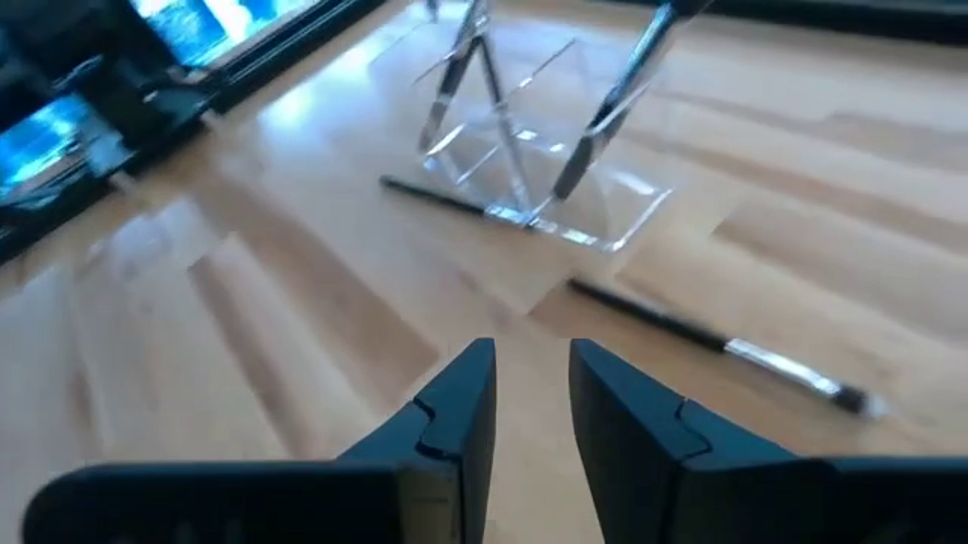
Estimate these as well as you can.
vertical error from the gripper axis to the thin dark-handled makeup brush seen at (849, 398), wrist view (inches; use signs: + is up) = -2.0
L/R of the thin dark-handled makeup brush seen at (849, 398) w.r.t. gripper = right
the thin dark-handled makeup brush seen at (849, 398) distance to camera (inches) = 7.0
